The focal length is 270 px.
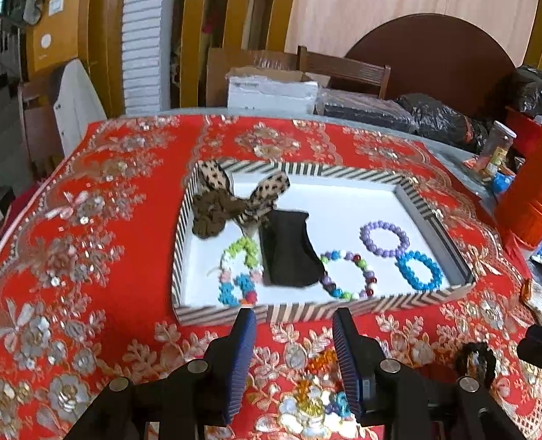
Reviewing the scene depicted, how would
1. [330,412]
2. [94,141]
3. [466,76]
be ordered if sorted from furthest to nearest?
[466,76] > [94,141] > [330,412]

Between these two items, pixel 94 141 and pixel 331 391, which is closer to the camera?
pixel 331 391

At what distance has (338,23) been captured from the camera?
943 mm

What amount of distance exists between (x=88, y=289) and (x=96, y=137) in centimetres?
43.6

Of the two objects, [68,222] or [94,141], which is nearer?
[68,222]

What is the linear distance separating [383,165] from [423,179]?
0.093m

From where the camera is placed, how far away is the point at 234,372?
75mm

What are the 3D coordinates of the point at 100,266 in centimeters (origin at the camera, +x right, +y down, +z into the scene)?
(-19.6, 4.7, 25.8)

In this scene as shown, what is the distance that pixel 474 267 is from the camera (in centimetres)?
31.4

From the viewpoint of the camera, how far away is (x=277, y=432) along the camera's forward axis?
0.518 ft

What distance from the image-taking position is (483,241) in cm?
36.4

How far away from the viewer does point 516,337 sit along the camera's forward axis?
0.220 meters

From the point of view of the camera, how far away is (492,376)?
0.175 metres

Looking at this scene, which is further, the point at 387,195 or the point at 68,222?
the point at 387,195

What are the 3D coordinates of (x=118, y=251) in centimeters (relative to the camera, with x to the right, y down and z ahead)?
(-18.0, 3.2, 27.8)

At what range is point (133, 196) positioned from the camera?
356 mm

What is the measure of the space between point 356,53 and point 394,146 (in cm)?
71.6

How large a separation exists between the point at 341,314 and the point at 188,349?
15.9cm

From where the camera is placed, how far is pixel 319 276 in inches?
10.01

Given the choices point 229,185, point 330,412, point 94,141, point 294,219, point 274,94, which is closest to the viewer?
point 330,412

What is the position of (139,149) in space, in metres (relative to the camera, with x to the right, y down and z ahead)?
(-0.256, -0.141, 0.466)

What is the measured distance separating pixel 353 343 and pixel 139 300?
0.222 metres

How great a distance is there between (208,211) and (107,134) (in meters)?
0.426
